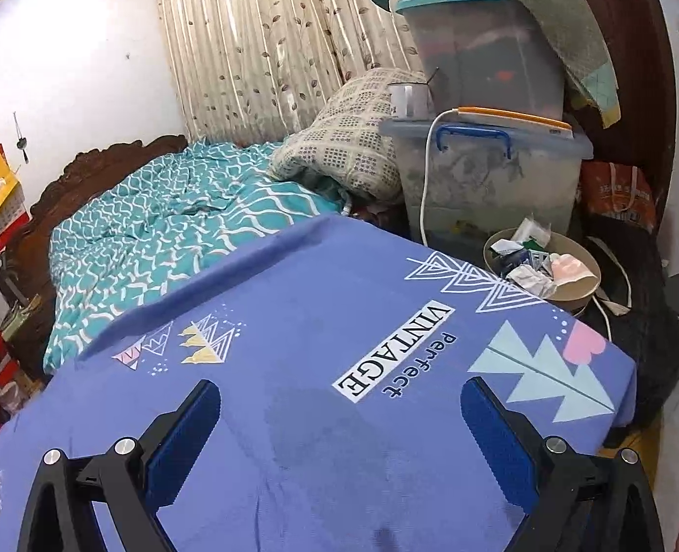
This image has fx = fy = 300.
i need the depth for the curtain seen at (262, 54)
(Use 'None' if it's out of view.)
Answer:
131.3 centimetres.
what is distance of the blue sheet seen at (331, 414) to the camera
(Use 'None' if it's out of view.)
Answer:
26.9 centimetres, roughly.
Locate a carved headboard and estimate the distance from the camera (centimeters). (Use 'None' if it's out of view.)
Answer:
(105, 168), 157.2 centimetres
